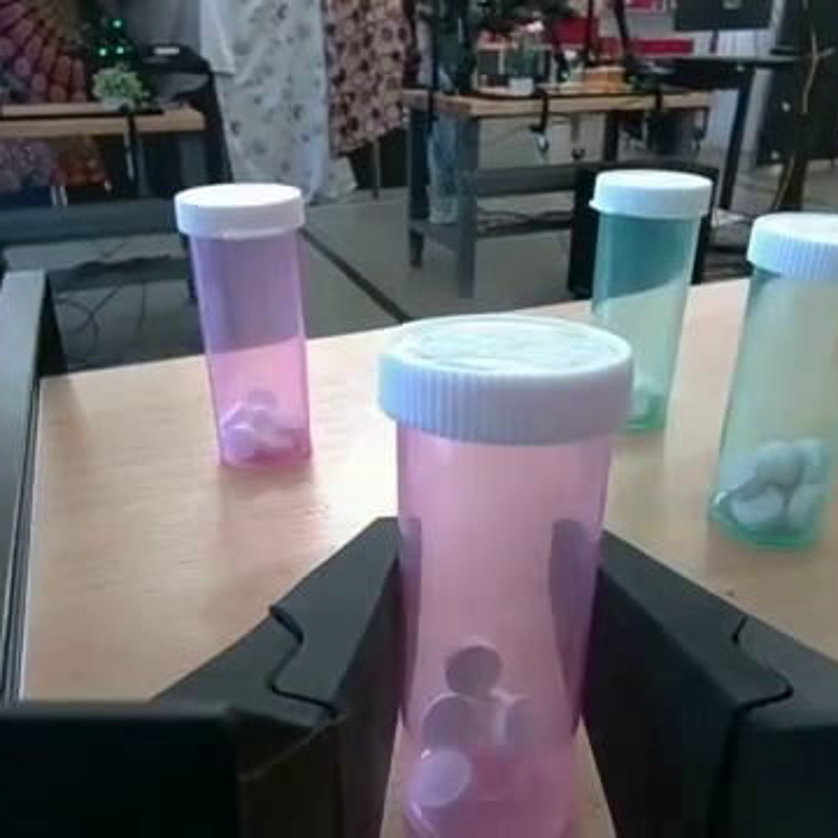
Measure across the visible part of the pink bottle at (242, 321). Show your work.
True size ≈ 6.2 cm
Opposite edges: (238, 184), (247, 466)
Size in the image = √((247 - 238)² + (466 - 184)²) = 282 px
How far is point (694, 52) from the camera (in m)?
3.488
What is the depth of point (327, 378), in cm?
22.1
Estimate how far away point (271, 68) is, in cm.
404.1
